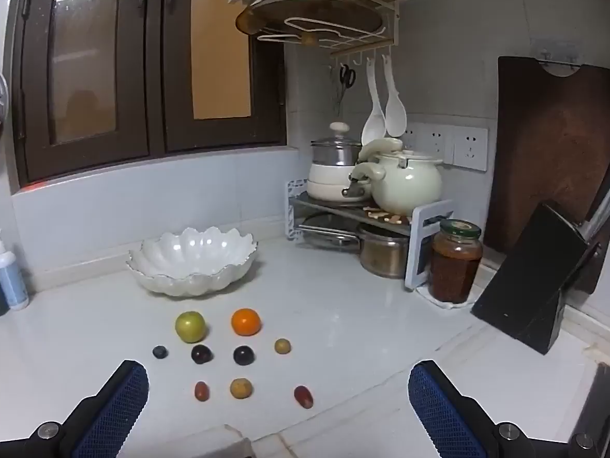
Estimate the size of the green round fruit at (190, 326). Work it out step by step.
Actual size: about 4.8 cm
Endpoints: (190, 311), (190, 343)
Apparent size = 343 - 311 = 32 px
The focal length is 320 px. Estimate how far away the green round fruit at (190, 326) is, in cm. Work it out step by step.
Depth = focal length * actual size / apparent size = 320 * 4.8 / 32 = 48.0 cm
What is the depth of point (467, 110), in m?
0.53
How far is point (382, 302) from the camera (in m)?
0.57
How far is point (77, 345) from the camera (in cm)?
45.6
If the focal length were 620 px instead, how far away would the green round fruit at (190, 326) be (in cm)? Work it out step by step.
Depth = focal length * actual size / apparent size = 620 * 4.8 / 32 = 93.0 cm
